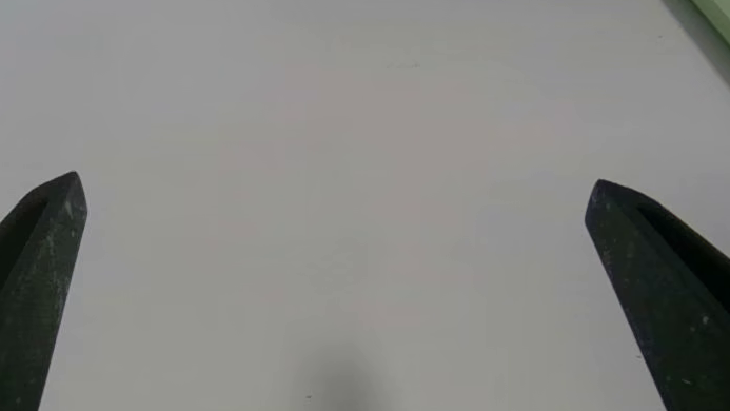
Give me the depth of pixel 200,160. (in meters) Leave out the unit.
0.265
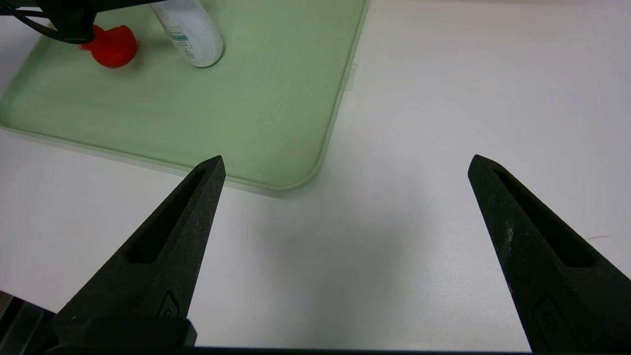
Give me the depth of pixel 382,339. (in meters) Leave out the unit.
0.217
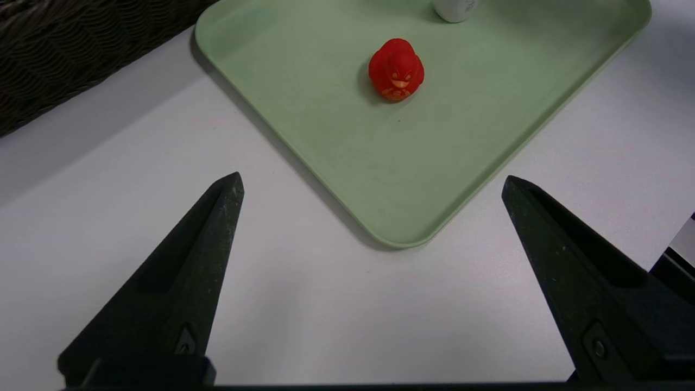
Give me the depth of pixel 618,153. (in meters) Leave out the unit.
0.309
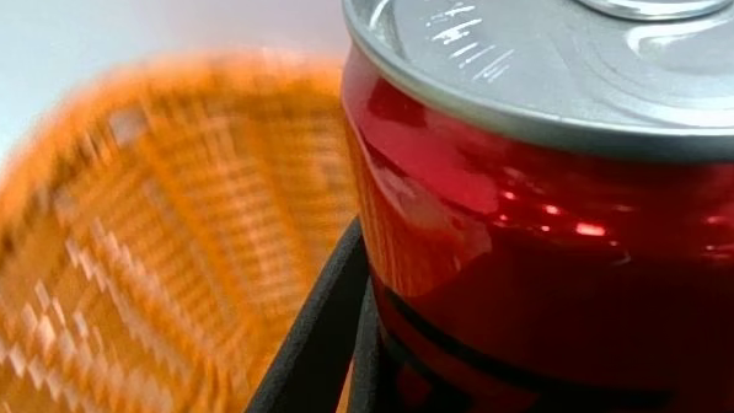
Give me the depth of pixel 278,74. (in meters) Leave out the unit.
0.220
